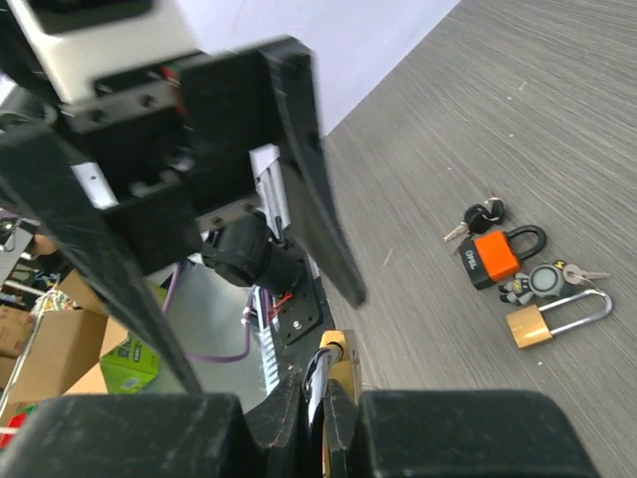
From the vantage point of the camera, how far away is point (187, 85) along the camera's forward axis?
168 millimetres

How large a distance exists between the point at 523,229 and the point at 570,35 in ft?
0.59

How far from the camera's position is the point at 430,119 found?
1.376ft

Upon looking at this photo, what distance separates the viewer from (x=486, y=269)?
32.0 centimetres

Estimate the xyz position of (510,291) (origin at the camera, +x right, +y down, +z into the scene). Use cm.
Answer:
(15.4, 4.3, 31.4)

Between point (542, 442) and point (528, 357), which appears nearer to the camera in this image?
point (542, 442)

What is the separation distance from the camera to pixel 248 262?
432mm

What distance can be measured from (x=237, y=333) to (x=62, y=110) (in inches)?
17.39

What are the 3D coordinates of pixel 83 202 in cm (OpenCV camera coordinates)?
(-8.9, -1.3, 14.5)

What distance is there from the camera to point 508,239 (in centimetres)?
32.1

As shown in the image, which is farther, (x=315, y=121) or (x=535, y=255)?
(x=535, y=255)

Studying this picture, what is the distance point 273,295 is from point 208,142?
34.0 centimetres

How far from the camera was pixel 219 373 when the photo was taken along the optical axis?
556 mm

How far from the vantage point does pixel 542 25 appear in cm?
35.6

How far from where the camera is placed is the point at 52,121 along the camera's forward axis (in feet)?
0.48

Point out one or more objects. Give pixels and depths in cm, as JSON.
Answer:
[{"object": "silver key", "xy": [579, 272], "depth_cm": 28.3}, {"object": "orange padlock", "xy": [495, 255], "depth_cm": 31.6}]

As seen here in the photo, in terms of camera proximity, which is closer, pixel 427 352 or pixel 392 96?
pixel 427 352

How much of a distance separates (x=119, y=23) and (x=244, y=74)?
0.05 m
